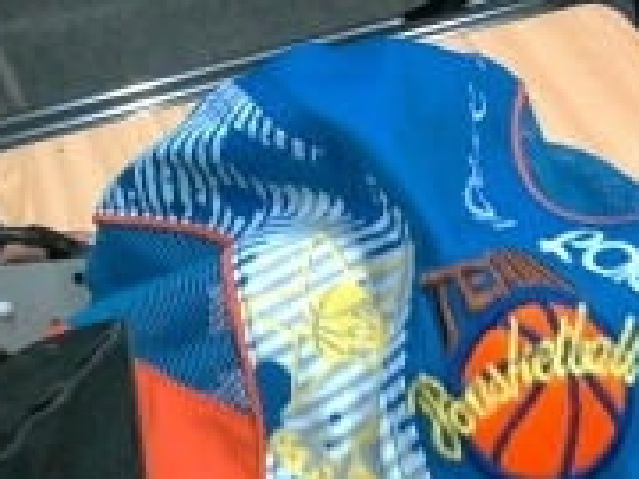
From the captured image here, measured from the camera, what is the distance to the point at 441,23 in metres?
1.521

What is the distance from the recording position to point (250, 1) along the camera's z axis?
158.8 cm

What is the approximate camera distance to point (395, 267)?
14.4 cm

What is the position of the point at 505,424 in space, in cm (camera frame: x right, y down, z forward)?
(3.1, 3.0, 12.3)

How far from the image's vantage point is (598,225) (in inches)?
6.62

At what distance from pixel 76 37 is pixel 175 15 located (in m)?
0.186

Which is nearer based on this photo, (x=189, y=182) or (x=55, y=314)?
(x=189, y=182)

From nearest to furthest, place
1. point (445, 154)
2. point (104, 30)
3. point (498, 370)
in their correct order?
point (498, 370) → point (445, 154) → point (104, 30)

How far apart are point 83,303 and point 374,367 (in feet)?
0.614

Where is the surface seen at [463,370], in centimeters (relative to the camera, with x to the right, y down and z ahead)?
(2.3, 2.1, 12.2)

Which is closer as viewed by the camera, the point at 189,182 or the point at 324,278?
the point at 324,278

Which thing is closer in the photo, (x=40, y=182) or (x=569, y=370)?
(x=569, y=370)

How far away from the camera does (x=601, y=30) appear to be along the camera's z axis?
1.947 feet

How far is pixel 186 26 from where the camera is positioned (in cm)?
154.1

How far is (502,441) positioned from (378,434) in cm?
2.3

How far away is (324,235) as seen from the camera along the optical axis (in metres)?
0.154

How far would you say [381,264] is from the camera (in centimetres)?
14.6

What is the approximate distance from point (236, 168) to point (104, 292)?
6.6 centimetres

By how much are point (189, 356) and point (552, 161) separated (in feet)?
0.367

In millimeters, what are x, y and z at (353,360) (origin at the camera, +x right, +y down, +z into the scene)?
(7, 23, 147)

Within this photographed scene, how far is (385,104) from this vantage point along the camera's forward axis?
0.158 metres

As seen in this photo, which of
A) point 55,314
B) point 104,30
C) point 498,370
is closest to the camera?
point 498,370
